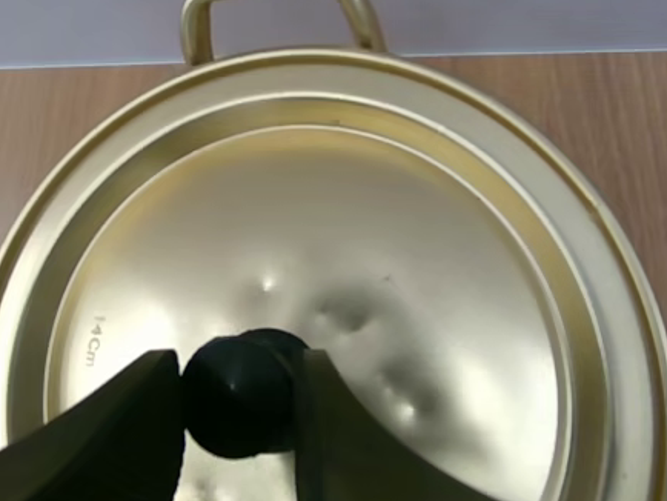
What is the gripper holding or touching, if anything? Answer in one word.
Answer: Knob
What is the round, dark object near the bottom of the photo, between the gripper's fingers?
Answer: It is a black knob on a metal lid.
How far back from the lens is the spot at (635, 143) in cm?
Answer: 21.0 cm
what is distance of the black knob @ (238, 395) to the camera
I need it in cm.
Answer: 11.5 cm
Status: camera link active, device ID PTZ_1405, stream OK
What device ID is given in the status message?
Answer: The device ID is PTZ_1405.
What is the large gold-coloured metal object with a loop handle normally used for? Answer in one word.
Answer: Cooking
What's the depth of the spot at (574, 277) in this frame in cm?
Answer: 13.5 cm
